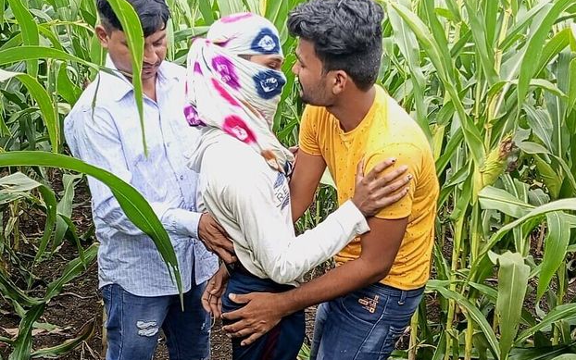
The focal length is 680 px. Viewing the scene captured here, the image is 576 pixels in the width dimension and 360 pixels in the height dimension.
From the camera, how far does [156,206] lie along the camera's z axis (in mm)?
1387

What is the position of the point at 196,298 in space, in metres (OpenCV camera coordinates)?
(-0.21, 0.28, 1.58)

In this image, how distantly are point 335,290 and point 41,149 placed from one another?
1.48m

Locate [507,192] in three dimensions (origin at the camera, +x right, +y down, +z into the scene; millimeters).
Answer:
(476, 26, 1466)

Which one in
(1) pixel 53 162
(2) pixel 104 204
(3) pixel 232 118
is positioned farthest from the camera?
(2) pixel 104 204

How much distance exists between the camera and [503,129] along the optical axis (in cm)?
143

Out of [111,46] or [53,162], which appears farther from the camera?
[111,46]

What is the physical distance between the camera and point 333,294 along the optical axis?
123cm

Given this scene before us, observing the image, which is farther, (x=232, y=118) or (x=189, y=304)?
(x=189, y=304)

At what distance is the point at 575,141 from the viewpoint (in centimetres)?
151

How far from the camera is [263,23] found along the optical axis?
1.15 meters

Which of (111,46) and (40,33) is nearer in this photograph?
(111,46)

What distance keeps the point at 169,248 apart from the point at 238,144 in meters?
0.21

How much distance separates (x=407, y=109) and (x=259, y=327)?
0.84 meters

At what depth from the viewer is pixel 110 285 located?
148cm

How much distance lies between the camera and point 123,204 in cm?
108

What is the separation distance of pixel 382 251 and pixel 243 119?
1.10 ft

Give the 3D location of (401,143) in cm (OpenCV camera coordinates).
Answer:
(19, -6, 115)

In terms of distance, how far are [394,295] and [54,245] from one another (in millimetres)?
972

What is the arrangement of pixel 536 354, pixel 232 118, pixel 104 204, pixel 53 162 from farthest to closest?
pixel 536 354 > pixel 104 204 > pixel 232 118 > pixel 53 162

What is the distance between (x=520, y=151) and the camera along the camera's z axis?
1.63 meters

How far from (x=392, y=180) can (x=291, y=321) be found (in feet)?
1.16

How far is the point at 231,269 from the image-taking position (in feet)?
4.23
